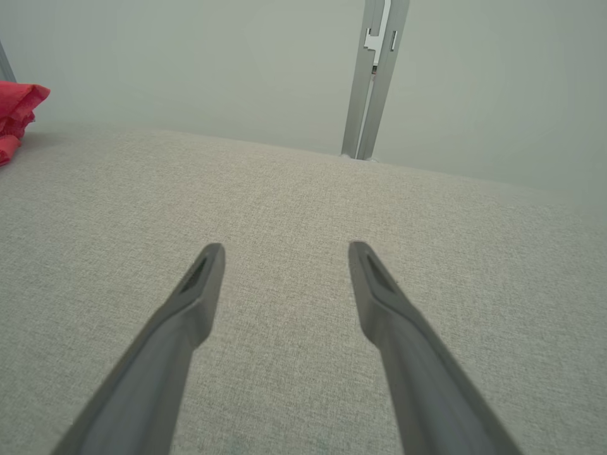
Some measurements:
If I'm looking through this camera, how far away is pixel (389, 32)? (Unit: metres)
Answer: 0.619
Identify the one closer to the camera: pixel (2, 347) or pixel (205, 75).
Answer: pixel (2, 347)
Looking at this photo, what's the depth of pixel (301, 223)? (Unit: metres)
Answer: 0.318
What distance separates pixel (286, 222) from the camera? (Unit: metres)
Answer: 0.317
